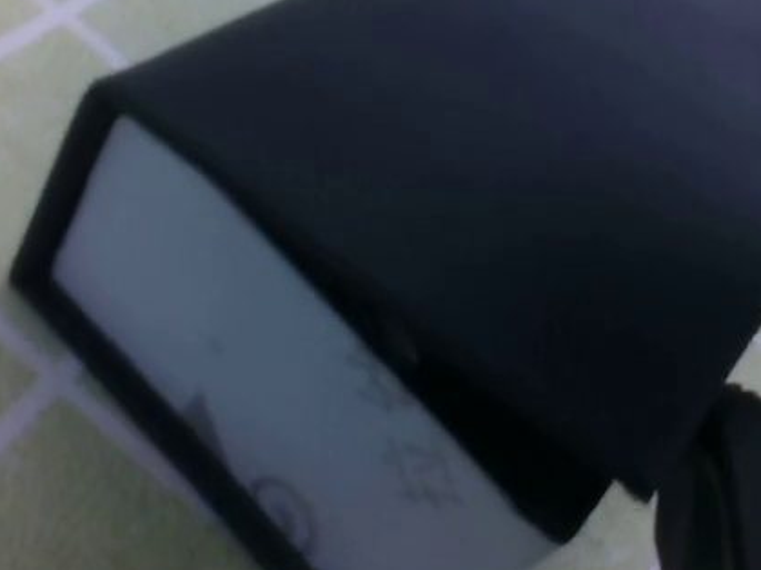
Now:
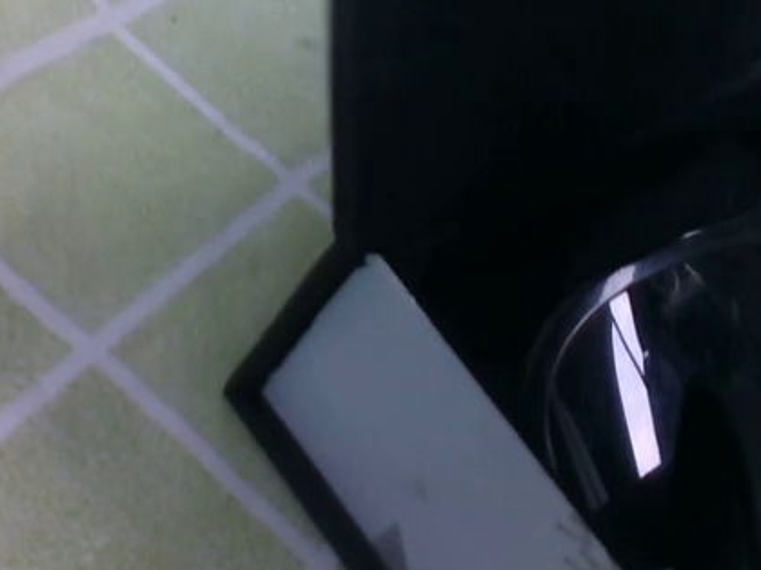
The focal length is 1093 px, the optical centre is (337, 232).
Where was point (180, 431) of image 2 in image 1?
out of view
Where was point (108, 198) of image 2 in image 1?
out of view
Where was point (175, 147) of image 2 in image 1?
out of view
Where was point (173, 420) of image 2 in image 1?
out of view
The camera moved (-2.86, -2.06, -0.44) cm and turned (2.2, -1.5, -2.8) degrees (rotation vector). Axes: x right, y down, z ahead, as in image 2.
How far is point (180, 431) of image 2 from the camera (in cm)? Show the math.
Same point in image 1: out of view, so can't triangulate
Depth by eye ≈ 13.6 cm
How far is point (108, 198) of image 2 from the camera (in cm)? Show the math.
Same point in image 1: out of view, so can't triangulate
Depth by eye ≈ 15.2 cm
